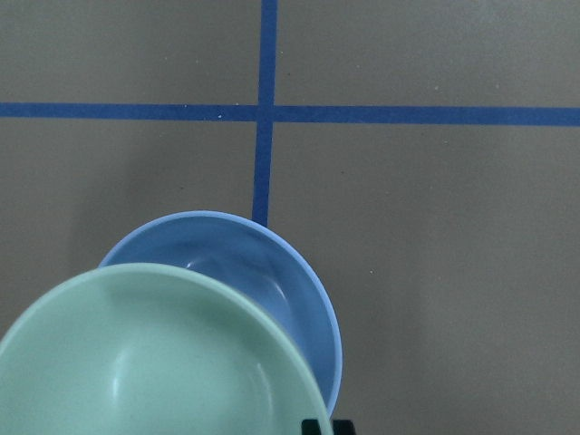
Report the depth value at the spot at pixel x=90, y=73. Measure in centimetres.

27.5

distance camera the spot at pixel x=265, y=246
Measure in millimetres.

219

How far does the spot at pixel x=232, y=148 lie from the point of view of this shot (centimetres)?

25.8

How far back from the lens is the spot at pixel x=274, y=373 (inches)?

7.7

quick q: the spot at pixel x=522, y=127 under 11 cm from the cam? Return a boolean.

false

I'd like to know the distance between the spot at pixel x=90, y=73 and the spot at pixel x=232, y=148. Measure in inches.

4.3

